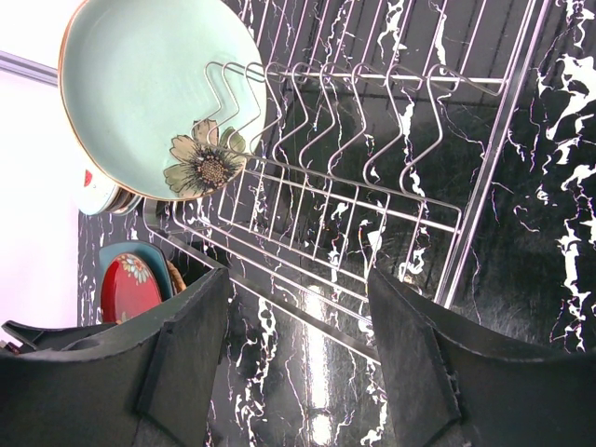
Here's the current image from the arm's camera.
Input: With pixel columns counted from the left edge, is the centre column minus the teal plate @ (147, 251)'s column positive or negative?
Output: Positive
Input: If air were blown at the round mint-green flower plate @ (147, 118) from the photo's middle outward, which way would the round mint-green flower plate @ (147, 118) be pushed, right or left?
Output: Left
